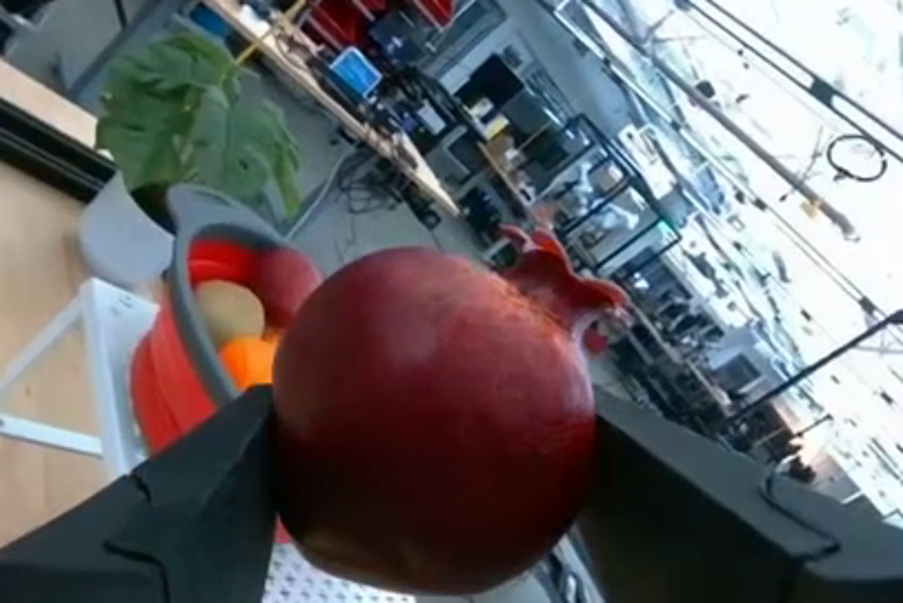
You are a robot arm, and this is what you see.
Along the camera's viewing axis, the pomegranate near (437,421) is 8 centimeters out.
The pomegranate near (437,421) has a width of 4 centimeters.
